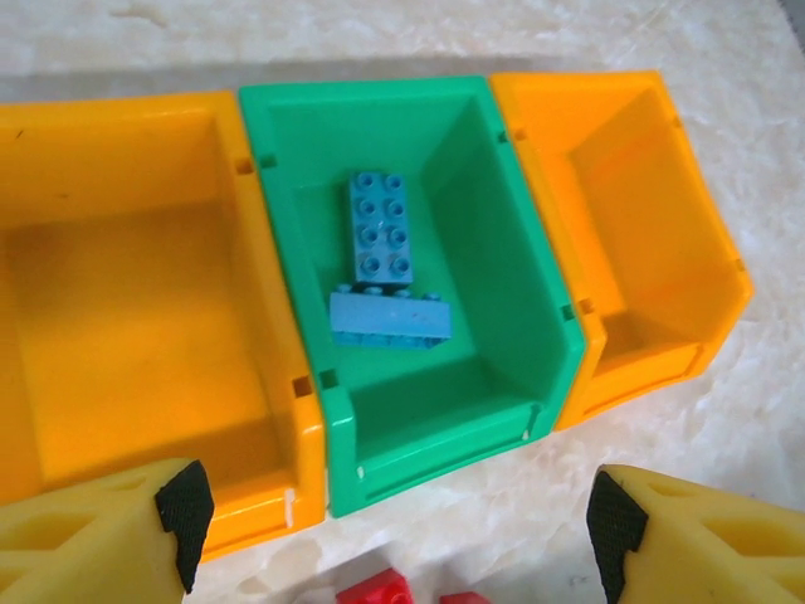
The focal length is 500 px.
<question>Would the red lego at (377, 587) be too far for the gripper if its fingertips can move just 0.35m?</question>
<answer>no</answer>
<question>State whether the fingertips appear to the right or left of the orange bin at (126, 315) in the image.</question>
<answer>right</answer>
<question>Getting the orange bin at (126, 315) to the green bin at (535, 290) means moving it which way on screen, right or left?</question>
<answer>right</answer>
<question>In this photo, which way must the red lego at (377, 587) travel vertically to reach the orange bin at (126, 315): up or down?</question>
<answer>up</answer>
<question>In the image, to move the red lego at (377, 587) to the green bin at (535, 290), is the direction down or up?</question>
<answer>up</answer>
